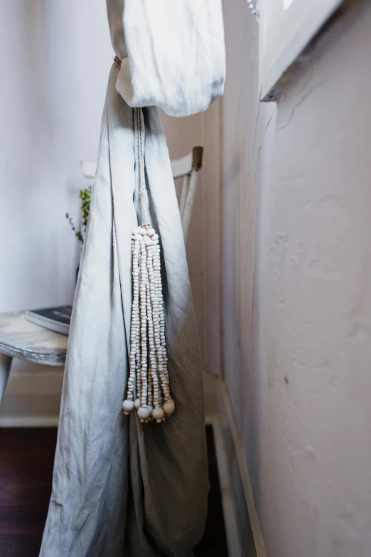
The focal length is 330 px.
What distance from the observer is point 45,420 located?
1095mm

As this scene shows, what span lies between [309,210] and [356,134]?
9 cm

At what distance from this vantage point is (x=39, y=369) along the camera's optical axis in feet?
3.61

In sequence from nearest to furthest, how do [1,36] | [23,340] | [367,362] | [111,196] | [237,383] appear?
1. [367,362]
2. [111,196]
3. [23,340]
4. [237,383]
5. [1,36]

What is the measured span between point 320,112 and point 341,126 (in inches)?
1.8

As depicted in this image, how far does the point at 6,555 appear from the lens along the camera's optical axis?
660 mm

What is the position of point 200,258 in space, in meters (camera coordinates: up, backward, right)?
(0.07, -1.09, 0.05)

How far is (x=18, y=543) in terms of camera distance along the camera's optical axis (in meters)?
0.69

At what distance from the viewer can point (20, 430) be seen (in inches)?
42.7

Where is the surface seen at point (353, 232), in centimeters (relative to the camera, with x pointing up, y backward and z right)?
(3, -23, 12)

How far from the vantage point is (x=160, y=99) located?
0.40 meters

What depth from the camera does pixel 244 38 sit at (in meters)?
0.62

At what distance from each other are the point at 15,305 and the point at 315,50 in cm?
106

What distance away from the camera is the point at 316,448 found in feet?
0.96

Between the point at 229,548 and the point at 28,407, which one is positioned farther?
the point at 28,407

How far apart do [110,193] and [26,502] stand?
2.60 ft

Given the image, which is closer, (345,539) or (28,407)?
(345,539)

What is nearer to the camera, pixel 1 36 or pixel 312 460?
pixel 312 460

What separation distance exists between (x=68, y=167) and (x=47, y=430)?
0.86 meters

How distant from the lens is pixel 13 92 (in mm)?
962

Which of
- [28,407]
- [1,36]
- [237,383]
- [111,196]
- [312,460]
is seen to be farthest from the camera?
[28,407]

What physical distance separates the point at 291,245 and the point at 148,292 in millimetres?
219

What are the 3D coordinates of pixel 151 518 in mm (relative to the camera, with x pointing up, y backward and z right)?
(-399, -542, -56)
